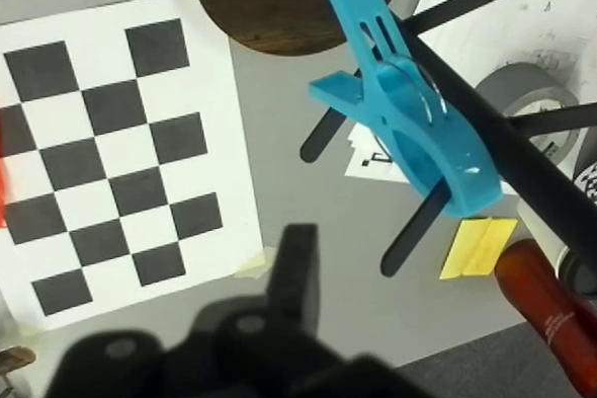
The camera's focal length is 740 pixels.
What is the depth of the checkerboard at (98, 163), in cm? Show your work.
Actual span ≈ 17.8 cm
Edge pixels: (6, 180), (243, 137)
Apparent span = √((243 − 6)² + (180 − 137)²) = 241 px
Distance = focal length × actual span / apparent span = 740 × 17.8 / 241 = 54.7 cm
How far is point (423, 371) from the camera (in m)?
2.130
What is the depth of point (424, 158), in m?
0.327
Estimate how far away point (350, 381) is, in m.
0.094
